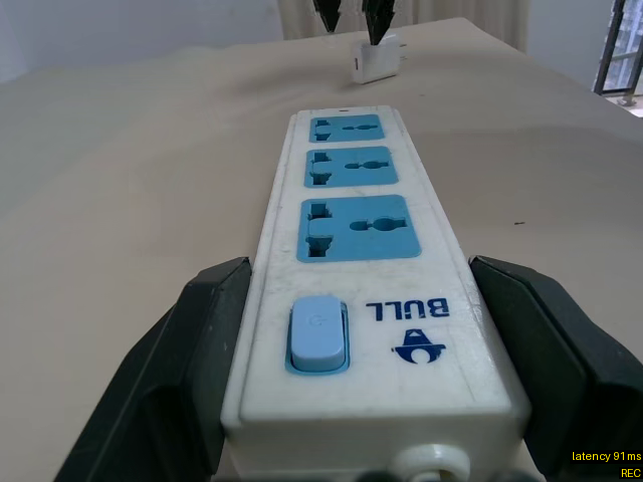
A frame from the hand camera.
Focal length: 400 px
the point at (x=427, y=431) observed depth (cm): 7.0
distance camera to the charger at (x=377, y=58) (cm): 35.9
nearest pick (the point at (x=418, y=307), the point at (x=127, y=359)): point at (x=127, y=359)
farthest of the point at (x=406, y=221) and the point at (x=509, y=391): point at (x=406, y=221)
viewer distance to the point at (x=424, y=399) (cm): 7.0
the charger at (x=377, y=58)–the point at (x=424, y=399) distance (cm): 35.0
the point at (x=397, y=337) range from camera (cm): 8.1
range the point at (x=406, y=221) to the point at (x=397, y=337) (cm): 4.6
